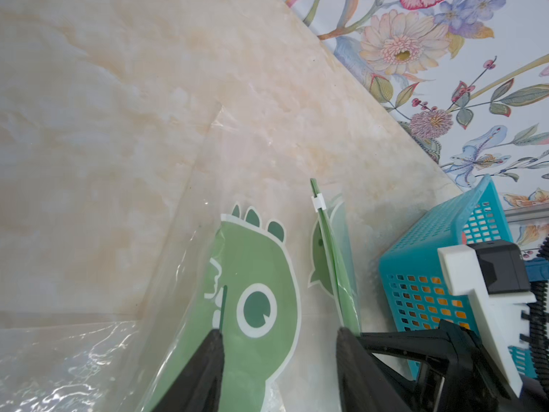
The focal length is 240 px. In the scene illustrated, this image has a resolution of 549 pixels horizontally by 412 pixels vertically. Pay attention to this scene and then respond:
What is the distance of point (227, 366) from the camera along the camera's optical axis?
0.200 meters

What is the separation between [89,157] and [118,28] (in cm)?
11.3

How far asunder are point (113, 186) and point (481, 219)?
59.9 cm

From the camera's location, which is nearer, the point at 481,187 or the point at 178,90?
the point at 178,90

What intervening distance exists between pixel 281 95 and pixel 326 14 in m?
0.186

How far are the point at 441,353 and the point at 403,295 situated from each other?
0.123 metres

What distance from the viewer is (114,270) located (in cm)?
17.6

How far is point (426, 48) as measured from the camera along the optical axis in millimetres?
392

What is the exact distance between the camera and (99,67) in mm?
196

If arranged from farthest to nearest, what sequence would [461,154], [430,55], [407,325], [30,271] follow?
[461,154] > [430,55] > [407,325] > [30,271]

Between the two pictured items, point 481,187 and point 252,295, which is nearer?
point 252,295

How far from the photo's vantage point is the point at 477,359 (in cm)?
16.9

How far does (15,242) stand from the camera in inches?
5.95

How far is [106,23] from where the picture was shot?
0.206m

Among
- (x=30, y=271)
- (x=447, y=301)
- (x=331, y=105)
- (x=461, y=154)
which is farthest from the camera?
(x=461, y=154)

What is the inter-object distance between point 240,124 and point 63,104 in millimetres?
144

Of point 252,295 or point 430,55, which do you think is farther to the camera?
point 430,55

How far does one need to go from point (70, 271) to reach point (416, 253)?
11.90 inches

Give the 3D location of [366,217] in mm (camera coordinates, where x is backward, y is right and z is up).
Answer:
(-361, 138, -16)

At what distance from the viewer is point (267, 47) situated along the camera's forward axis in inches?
12.28

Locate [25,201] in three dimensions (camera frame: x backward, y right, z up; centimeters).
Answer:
(-15.7, -15.5, 0.2)

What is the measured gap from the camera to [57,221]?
16.4cm

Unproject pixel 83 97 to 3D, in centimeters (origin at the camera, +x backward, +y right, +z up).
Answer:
(-18.6, -14.2, 7.6)
